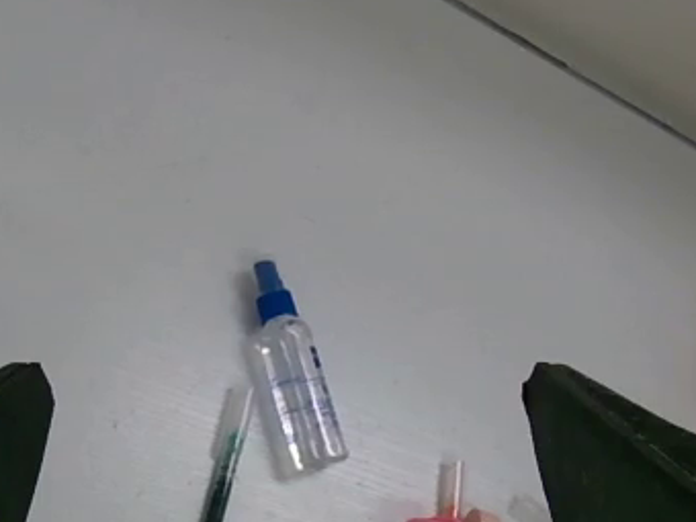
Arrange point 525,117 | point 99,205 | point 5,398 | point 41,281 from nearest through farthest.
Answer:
point 5,398
point 41,281
point 99,205
point 525,117

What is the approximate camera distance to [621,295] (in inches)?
25.39

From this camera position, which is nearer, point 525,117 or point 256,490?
point 256,490

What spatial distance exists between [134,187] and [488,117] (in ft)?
1.02

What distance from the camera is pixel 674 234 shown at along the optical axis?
0.71m

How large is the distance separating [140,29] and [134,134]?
8.4cm

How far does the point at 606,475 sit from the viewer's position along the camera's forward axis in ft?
0.37

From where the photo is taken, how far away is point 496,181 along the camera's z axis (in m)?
0.63

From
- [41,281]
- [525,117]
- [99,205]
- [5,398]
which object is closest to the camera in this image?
[5,398]

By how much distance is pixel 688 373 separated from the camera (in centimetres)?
64.2

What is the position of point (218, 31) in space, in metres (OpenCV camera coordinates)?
(-0.092, -0.161, 0.567)

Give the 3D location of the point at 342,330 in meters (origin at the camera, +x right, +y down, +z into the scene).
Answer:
(-0.004, 0.045, 0.511)

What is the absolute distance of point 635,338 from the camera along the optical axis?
0.63 metres

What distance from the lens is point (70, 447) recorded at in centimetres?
40.4

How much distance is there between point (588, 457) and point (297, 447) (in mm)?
341

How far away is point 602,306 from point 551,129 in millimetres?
161

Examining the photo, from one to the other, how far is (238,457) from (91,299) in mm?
121

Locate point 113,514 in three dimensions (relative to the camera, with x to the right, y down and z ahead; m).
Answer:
(-0.120, 0.130, 0.400)

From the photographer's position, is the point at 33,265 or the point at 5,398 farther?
the point at 33,265

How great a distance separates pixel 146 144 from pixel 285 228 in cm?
10.3

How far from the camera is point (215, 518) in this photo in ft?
1.37

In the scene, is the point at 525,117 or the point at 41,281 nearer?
the point at 41,281

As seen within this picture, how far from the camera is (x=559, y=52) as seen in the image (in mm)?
757
